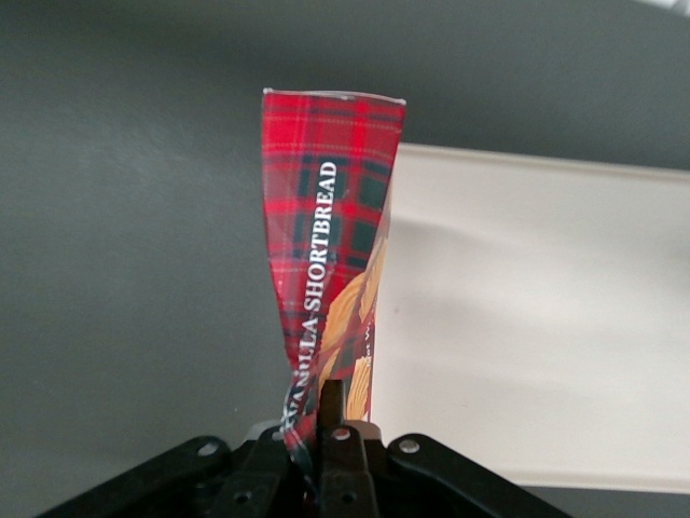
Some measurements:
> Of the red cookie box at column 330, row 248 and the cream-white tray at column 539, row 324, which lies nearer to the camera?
The red cookie box.
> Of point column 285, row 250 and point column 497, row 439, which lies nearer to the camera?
Point column 285, row 250.
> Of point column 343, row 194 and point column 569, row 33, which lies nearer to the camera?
Point column 343, row 194.
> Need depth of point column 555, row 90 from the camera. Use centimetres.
32.9 cm.
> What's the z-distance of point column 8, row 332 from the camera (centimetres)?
32.2 cm.
